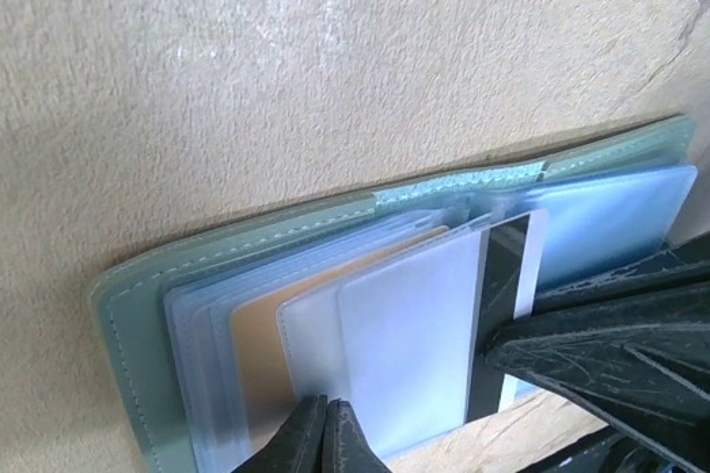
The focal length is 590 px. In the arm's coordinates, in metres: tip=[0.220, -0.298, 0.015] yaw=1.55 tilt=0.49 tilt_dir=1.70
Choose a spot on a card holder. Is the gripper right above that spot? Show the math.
Card holder: pixel (128, 363)
Going straight down, the gripper lands at: (306, 377)
Gap right in the picture: about -0.040 m
Gap up in the picture: about 0.033 m
Picture right, in the arm's axes = (cos(yaw), sin(yaw)) = (cos(1.55), sin(1.55)) = (0.021, 1.000)
Picture up, in the arm's axes = (-sin(yaw), cos(yaw)) = (-1.000, 0.021)
Move = gap right * picture right + gap up * picture up = -0.040 * (0.021, 1.000) + 0.033 * (-1.000, 0.021) = (-0.034, -0.039) m
Goal = tip + move = (0.220, -0.298) + (-0.034, -0.039) = (0.186, -0.337) m
Distance to move = sqrt((-0.034)^2 + (-0.039)^2) = 0.052 m
Lined up (within 0.02 m)? 0.052 >= 0.02, so no
